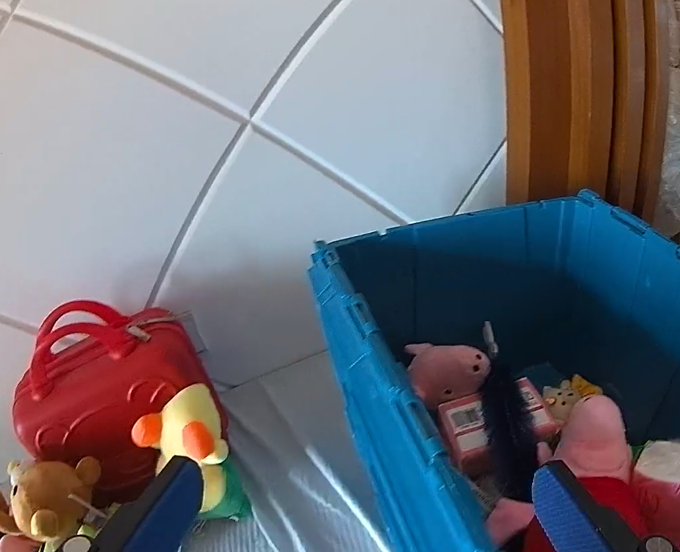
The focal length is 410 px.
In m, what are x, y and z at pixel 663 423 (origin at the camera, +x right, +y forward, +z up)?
(0.425, 0.380, -0.174)

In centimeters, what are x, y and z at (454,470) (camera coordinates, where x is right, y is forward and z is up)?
(6.1, 19.1, -10.2)

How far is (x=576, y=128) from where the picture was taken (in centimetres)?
63.1

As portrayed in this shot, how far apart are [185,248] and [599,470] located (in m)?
0.583

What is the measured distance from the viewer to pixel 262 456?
55.6cm

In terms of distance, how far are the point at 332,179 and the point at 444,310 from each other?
272 millimetres

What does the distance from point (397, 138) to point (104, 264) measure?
500mm

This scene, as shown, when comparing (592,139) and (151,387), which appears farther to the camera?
(592,139)

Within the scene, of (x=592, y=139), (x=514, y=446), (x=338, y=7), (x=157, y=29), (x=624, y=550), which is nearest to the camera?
(x=624, y=550)

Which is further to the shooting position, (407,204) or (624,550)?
(407,204)

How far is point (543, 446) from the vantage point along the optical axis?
1.012ft

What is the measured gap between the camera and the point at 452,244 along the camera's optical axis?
19.76 inches

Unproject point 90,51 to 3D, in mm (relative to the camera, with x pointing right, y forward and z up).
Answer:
(-334, 410, 318)

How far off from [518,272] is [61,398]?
645 mm

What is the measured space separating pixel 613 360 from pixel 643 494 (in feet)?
1.096

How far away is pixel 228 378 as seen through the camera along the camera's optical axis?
70.1 centimetres

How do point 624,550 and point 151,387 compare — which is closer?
point 624,550

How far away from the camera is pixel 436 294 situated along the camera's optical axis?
524mm

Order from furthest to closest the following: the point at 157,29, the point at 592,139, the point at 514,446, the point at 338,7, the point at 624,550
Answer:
the point at 592,139 → the point at 338,7 → the point at 157,29 → the point at 514,446 → the point at 624,550

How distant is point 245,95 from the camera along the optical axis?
53.1 cm

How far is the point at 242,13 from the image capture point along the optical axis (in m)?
0.474

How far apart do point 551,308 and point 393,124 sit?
0.391 m

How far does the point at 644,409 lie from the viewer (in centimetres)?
41.9
